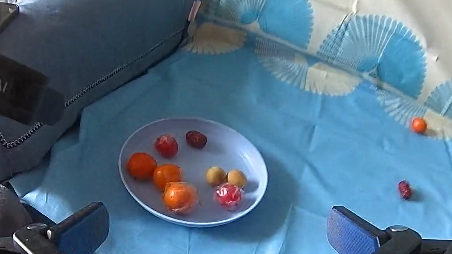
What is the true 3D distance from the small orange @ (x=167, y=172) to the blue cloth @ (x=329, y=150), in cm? Straight line: 28.8cm.
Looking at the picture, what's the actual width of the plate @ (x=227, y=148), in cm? 19.4cm, roughly.
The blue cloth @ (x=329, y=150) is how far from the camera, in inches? It's about 21.6in away.
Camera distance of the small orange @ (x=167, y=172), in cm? I'd say 40.5cm.
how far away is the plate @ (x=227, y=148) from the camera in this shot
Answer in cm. It's about 49.5cm away.
